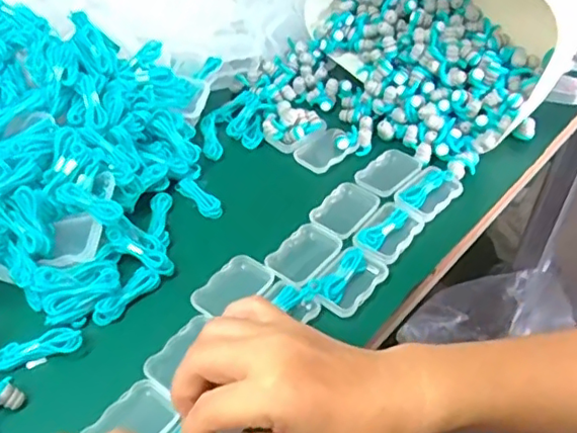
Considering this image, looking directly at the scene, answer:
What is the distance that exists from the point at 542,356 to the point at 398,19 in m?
0.374

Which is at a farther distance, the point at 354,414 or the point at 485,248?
the point at 485,248

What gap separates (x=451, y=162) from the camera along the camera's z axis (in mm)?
517

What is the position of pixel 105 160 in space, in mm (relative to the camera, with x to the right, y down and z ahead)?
(-141, -43, 469)

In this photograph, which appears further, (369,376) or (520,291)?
(520,291)

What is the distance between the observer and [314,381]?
29.4 centimetres

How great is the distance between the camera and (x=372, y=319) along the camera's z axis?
418 mm

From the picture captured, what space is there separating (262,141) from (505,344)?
0.969 ft

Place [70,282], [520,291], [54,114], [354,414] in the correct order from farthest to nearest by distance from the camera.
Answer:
[520,291], [54,114], [70,282], [354,414]

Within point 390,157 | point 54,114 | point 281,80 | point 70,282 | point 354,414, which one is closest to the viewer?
point 354,414

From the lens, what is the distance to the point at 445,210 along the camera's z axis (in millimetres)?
491

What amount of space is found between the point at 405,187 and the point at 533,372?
8.16 inches

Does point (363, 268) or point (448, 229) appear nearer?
point (363, 268)

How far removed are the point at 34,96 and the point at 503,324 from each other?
32.68 inches

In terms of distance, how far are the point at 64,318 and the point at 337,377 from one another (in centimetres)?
20.1

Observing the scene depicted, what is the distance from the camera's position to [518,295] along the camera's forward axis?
97.8 cm

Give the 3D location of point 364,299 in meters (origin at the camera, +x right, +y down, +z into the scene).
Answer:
(0.052, 0.057, 0.417)

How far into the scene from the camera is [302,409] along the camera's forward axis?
11.27 inches

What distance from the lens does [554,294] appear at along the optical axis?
3.232ft

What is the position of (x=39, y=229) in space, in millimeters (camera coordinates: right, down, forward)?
(-173, 9, 423)

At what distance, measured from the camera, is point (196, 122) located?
0.563 metres

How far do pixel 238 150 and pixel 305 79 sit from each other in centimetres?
11.5

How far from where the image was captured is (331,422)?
29.1cm
